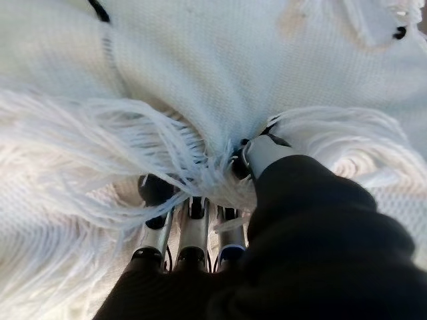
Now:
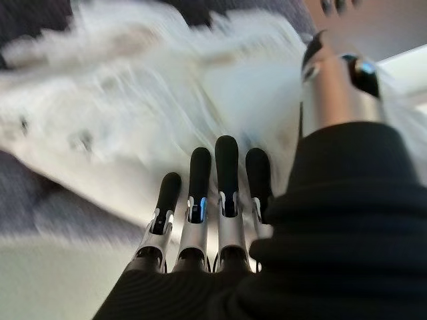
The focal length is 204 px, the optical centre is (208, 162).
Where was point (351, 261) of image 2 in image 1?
on the gripper
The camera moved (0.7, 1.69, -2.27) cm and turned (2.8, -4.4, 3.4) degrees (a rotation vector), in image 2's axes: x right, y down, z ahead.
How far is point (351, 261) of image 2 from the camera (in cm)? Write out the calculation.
Match in image 1: it moves with the camera, so can't triangulate
Depth ≈ 4.0 cm
